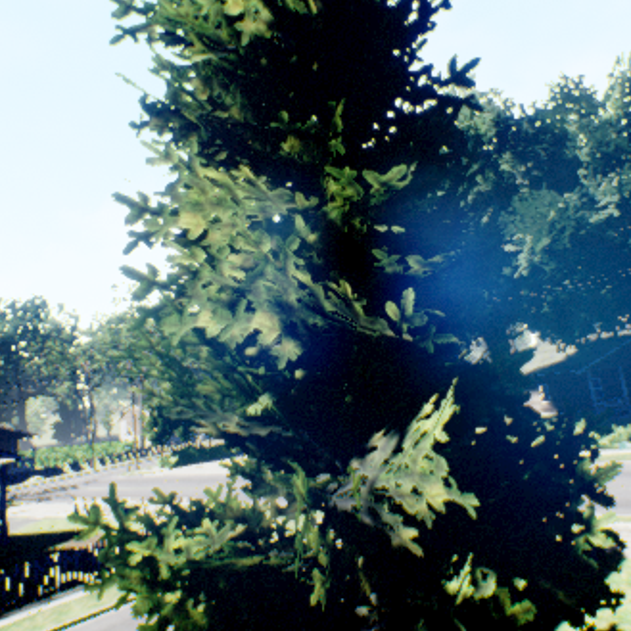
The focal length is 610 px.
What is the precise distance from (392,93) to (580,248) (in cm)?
2540

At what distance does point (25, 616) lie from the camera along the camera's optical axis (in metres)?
20.0

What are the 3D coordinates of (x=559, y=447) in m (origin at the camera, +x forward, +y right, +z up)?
(8.30, 3.30, -1.73)

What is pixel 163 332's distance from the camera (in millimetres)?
79422

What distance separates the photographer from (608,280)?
3409cm

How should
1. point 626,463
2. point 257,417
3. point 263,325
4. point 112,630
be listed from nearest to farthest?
point 263,325 → point 257,417 → point 112,630 → point 626,463

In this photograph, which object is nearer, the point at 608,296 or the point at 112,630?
the point at 112,630

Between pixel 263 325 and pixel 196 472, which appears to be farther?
pixel 196 472

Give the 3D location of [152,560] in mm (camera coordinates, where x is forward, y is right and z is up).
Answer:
(6598, -1613, -2420)

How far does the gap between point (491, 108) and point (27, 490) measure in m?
53.1

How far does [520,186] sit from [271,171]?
3159 cm

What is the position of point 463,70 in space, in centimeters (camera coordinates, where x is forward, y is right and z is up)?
(856, 218, 363)

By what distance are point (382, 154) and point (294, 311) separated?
122 inches

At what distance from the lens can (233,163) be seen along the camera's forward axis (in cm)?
891

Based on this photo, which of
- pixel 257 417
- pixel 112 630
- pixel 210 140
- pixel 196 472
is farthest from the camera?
pixel 196 472

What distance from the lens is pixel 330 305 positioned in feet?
22.9

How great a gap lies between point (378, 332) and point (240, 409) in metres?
2.15

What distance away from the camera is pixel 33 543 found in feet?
107

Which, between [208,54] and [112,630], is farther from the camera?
[112,630]

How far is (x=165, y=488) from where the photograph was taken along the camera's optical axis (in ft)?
150

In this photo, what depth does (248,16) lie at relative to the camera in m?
7.46

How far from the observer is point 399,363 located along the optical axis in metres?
8.26

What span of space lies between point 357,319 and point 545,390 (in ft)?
183
